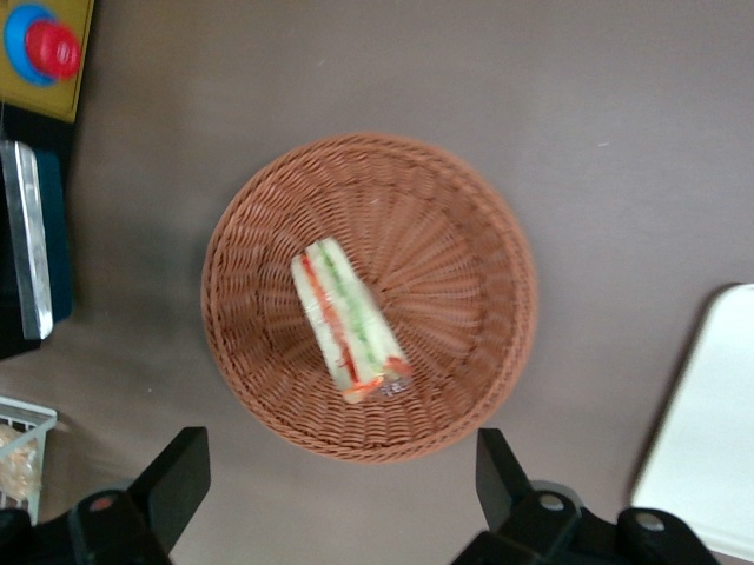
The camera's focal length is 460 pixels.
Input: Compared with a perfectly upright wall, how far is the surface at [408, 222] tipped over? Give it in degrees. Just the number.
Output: 86
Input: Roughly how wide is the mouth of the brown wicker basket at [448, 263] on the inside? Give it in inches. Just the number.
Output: 10.8
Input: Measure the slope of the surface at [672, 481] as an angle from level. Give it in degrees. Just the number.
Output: 1
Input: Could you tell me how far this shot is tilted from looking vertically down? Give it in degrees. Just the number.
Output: 11
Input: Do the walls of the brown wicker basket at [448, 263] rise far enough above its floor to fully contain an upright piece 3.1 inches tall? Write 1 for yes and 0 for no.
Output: 0
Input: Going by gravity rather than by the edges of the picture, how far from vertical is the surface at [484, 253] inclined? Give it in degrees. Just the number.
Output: 30
